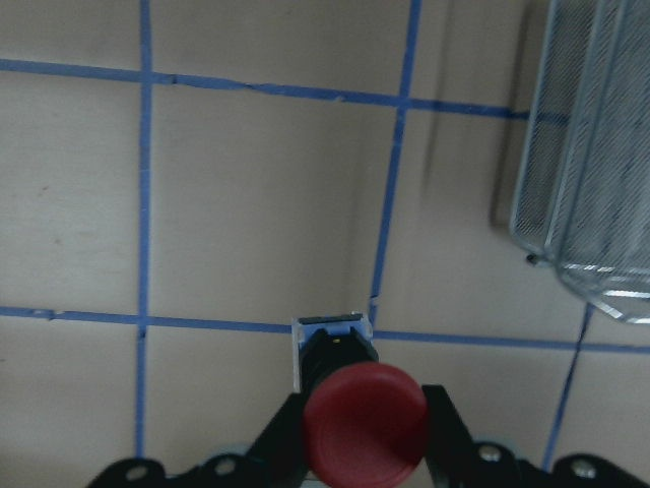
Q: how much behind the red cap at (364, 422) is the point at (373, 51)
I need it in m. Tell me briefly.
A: 0.302 metres.
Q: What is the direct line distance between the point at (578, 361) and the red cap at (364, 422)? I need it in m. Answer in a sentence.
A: It comes to 0.495 metres.
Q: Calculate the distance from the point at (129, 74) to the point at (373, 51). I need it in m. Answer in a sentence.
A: I'd say 0.224 metres.
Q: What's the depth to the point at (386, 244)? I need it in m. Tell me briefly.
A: 0.487 metres.
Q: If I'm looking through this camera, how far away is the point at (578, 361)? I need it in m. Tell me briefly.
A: Maybe 0.536 metres.
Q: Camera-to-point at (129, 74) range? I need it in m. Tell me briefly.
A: 0.430 metres from the camera.
